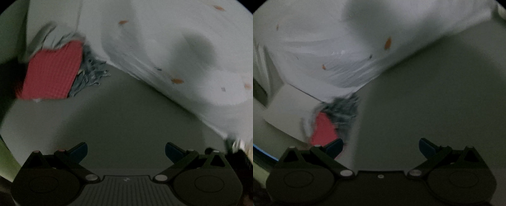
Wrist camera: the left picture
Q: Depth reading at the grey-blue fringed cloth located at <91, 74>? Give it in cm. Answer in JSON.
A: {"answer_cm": 52.0}
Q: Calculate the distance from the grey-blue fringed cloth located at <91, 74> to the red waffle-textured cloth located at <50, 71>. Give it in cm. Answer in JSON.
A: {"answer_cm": 19.6}
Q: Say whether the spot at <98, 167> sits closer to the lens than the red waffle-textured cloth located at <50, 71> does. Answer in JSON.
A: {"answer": true}
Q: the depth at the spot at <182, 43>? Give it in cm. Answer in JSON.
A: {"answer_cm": 50.8}
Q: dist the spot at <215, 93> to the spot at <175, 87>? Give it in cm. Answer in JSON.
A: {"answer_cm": 25.5}
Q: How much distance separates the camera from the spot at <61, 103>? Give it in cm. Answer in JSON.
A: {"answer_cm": 42.1}
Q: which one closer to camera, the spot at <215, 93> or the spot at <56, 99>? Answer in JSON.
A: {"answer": "spot at <56, 99>"}
